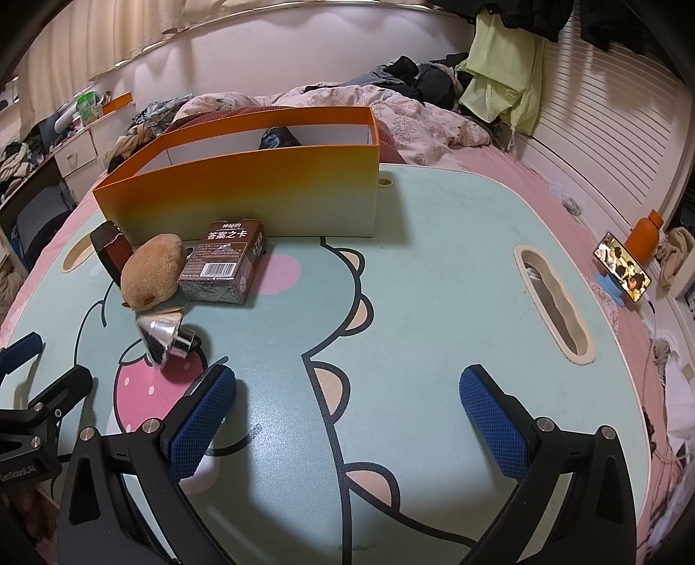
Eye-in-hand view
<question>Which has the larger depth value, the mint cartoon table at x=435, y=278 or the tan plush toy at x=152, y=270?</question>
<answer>mint cartoon table</answer>
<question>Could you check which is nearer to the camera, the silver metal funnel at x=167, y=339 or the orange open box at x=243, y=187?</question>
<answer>silver metal funnel</answer>
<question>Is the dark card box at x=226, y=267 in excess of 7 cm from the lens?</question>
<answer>yes</answer>
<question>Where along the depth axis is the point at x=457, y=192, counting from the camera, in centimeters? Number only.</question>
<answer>22.6</answer>
